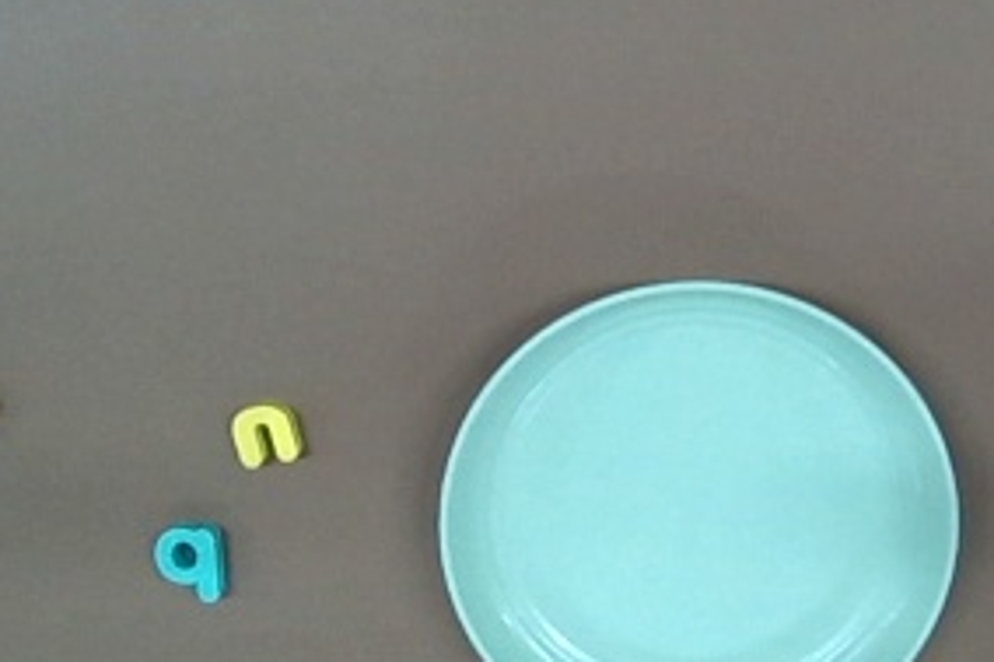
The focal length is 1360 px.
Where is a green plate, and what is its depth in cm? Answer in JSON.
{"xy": [701, 520], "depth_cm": 54.1}
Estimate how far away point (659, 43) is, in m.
0.497
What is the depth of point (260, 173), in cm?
50.8
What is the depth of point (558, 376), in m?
0.521
